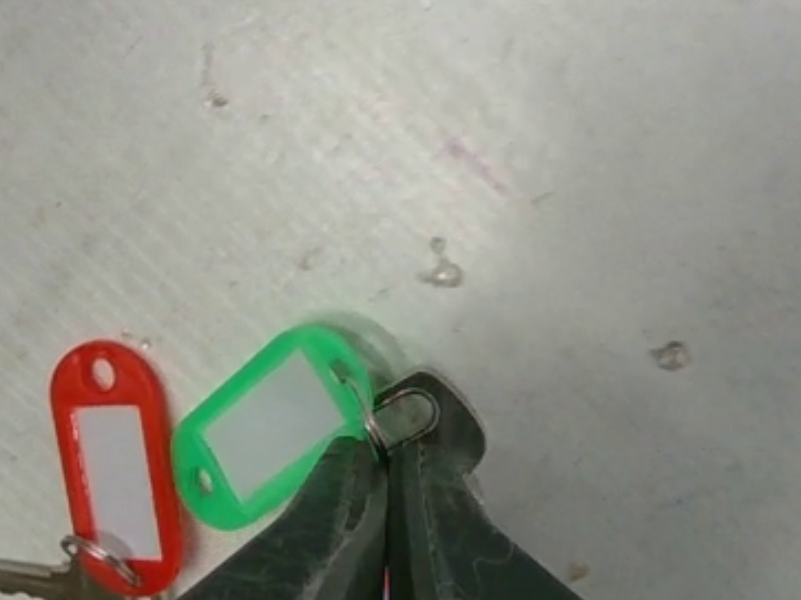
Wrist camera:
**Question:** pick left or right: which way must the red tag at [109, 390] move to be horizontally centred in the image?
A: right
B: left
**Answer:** A

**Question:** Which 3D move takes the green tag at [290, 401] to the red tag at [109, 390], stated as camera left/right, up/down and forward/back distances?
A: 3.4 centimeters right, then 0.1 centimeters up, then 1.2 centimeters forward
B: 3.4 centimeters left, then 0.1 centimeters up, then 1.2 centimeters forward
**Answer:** B

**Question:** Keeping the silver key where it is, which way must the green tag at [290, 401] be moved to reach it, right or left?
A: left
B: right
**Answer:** A

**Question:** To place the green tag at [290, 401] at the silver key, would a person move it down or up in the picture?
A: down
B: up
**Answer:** A

